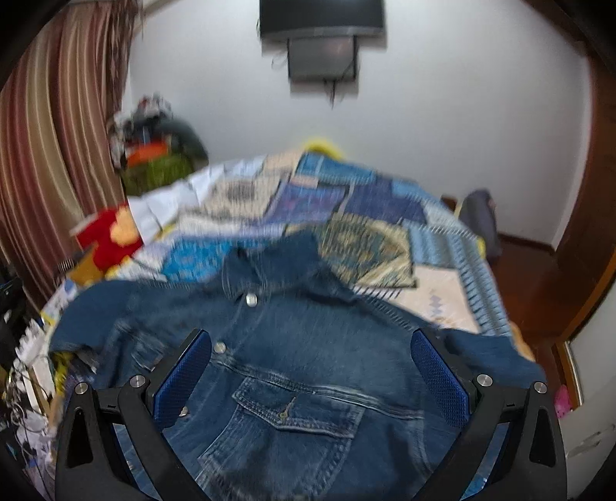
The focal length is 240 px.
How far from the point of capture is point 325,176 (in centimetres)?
72.1

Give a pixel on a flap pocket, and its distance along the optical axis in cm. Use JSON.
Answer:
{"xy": [295, 417], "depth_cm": 19.5}

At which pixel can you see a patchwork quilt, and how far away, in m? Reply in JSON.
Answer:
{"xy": [347, 215], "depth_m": 0.489}

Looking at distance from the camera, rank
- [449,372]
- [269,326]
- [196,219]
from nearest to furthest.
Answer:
[449,372] < [269,326] < [196,219]

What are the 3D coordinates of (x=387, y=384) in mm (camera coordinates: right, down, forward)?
(83, 134, 219)

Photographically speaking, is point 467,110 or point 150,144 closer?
point 467,110

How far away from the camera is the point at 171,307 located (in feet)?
1.212

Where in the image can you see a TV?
(321, 15)

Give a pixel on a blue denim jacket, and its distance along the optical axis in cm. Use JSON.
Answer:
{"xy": [308, 367], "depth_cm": 25.1}

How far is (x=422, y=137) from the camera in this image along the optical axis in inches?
47.85

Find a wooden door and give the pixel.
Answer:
(592, 215)

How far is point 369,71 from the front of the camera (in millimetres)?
1038

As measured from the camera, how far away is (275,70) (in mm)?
1137

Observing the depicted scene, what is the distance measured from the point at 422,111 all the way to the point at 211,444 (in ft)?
5.357

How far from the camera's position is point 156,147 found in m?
1.238

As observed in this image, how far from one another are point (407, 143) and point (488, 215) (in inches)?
27.16

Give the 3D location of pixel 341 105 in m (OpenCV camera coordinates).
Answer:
(0.190, -0.945, 1.222)

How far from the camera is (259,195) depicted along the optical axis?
668mm

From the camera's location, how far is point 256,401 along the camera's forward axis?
8.49 inches

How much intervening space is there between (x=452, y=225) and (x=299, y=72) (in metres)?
1.238

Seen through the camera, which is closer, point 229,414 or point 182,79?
point 229,414

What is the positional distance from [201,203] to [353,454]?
713mm
